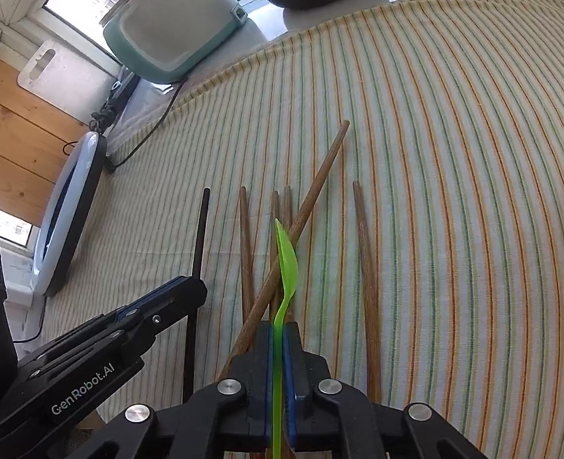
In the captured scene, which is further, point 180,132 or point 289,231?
point 180,132

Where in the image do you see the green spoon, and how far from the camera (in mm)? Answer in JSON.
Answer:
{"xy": [286, 260], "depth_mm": 139}

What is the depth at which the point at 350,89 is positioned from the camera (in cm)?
19.1

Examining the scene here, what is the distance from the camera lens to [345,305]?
0.139 meters

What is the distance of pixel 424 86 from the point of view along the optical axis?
162 mm

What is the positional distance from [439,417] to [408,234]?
9.2 cm

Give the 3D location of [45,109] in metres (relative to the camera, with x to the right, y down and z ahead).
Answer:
(-0.469, -0.255, 0.408)

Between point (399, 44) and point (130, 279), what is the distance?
0.299 meters

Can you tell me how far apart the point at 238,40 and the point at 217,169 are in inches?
8.98

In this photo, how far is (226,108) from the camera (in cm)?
25.6

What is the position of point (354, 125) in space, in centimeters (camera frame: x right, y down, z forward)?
(4.7, -6.7, 17.7)

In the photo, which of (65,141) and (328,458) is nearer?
(328,458)

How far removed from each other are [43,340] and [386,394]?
0.450m

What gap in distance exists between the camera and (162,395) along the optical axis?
6.65 inches

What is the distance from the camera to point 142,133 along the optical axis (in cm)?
31.6

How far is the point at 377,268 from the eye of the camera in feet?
0.454

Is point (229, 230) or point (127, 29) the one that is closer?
point (229, 230)

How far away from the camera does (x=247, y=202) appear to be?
0.641 feet
